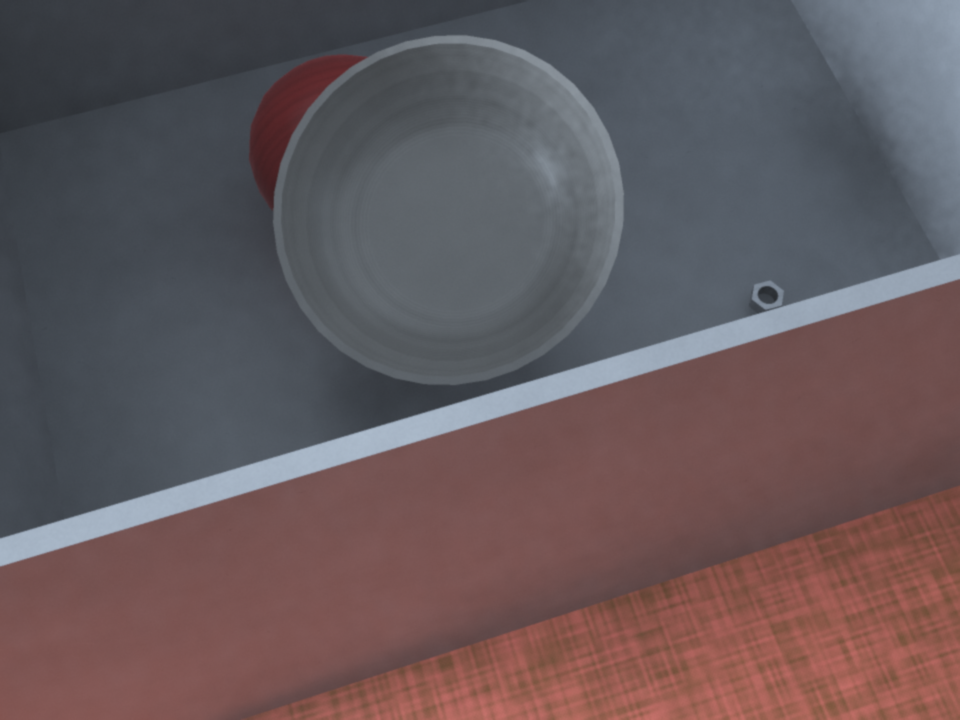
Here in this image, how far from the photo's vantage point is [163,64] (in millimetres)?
530

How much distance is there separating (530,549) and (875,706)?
0.17 metres

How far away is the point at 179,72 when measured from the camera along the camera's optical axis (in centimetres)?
53.8

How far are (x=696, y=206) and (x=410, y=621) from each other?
24.5 centimetres

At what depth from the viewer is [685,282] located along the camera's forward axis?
19.71 inches

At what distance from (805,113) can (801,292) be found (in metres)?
0.10

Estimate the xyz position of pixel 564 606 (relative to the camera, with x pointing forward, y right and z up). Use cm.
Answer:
(42.8, 3.2, -9.3)

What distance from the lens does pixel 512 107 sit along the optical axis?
43.6 centimetres

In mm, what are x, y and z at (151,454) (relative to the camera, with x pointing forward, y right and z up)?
(466, -134, -39)

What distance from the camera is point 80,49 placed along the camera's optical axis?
0.51 metres

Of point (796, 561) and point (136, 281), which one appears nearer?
point (796, 561)

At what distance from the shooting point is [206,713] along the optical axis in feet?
1.30

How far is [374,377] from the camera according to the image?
0.48 meters

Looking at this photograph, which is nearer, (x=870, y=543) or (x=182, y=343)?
(x=870, y=543)

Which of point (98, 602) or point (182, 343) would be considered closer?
point (98, 602)

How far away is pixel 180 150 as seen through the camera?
53.1 centimetres

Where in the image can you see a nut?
(768, 290)

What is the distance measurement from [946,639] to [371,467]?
29.3 cm
